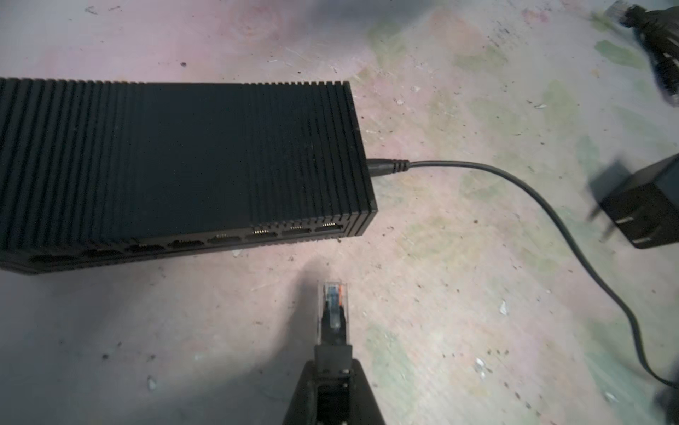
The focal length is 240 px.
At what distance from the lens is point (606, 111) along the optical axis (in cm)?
18.7

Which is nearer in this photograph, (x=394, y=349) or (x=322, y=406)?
(x=322, y=406)

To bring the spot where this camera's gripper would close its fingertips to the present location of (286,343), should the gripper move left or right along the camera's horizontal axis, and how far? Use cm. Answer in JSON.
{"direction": "left", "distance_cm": 1.8}

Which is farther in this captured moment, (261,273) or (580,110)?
(580,110)

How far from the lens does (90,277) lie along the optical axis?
0.099m

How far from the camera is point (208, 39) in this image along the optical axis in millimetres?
147

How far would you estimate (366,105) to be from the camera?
0.491 feet

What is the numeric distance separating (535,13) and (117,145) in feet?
1.079

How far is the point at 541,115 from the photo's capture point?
17.3 cm

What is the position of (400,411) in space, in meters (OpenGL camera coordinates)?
(0.030, -0.071, -0.101)

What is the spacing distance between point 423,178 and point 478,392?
0.338ft

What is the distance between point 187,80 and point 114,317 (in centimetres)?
12.0

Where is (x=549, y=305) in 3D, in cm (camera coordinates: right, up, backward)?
(11.8, -3.7, -12.8)

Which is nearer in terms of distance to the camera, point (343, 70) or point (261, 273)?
point (261, 273)

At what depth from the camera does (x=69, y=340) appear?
9.1cm

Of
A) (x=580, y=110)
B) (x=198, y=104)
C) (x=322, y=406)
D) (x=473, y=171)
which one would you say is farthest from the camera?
(x=580, y=110)

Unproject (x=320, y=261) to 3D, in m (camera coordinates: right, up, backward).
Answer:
(-0.005, -0.013, -0.115)

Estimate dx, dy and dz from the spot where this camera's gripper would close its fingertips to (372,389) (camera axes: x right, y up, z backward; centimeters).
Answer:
(1.9, -1.2, -0.7)

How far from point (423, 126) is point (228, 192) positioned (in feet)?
0.410

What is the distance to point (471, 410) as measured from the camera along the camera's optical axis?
10.5 cm

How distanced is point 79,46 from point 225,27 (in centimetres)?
7.9

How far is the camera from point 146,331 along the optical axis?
3.78 inches

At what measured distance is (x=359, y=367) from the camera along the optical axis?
0.285 ft

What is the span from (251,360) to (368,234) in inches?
2.95

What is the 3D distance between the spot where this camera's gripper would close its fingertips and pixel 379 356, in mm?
26

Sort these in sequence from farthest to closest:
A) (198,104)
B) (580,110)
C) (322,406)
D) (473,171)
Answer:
1. (580,110)
2. (473,171)
3. (198,104)
4. (322,406)
